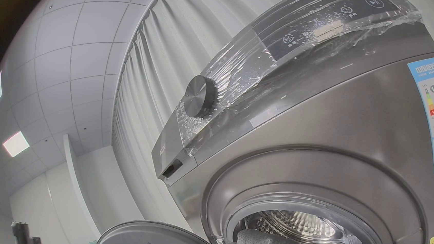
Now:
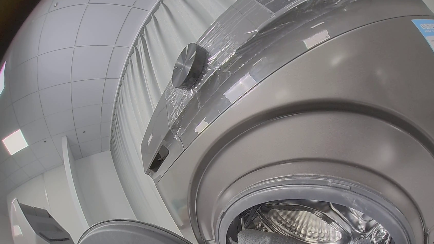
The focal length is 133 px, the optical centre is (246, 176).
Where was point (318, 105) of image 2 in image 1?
[306, 147]
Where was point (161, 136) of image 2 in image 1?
[175, 151]
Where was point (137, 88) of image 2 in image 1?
[138, 85]
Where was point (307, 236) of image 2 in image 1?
[304, 230]
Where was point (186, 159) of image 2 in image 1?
[198, 173]
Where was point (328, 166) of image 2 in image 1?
[311, 189]
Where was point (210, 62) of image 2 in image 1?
[219, 99]
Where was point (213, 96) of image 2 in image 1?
[223, 128]
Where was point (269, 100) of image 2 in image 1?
[268, 140]
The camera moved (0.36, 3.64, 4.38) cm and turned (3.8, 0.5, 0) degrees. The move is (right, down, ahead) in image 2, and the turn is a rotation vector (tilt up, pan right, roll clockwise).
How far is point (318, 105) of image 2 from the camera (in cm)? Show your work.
Match in image 1: (306, 147)
Lens distortion: too large to triangulate
Depth by eye ≈ 9.4 cm
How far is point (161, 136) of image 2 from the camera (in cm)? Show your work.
Match in image 1: (175, 151)
Lens distortion: too large to triangulate
Depth by eye ≈ 20.6 cm
